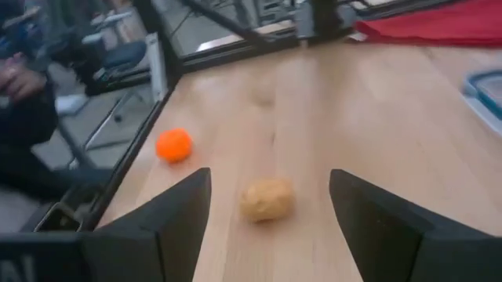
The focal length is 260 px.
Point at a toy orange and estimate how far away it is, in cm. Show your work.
Position in the image: (173, 145)
Endpoints: (155, 146), (191, 146)
Size in pixels = 191 - 155 = 36 px
Real size: about 5.3 cm
Distance from the camera = focal length * real size / size in pixels = 260 * 5.3 / 36 = 38.3 cm
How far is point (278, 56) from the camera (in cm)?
54.1
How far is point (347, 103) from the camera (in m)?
0.361
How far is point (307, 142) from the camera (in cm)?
32.7
